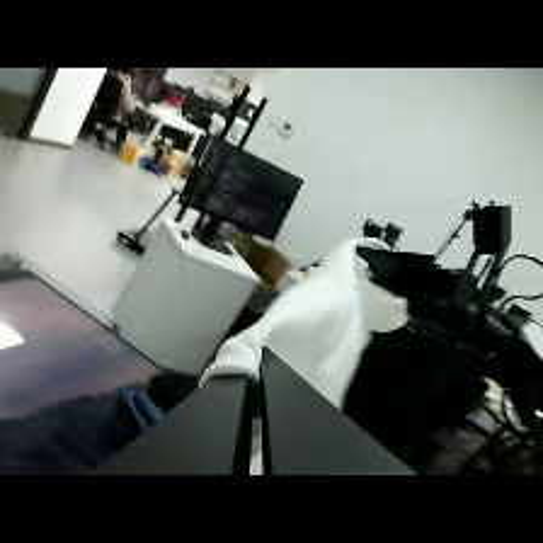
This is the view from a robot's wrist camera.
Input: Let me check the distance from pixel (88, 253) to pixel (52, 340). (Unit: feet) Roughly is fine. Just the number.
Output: 6
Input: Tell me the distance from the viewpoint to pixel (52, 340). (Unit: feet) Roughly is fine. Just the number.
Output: 4
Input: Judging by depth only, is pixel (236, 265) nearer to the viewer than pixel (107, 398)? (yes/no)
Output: No
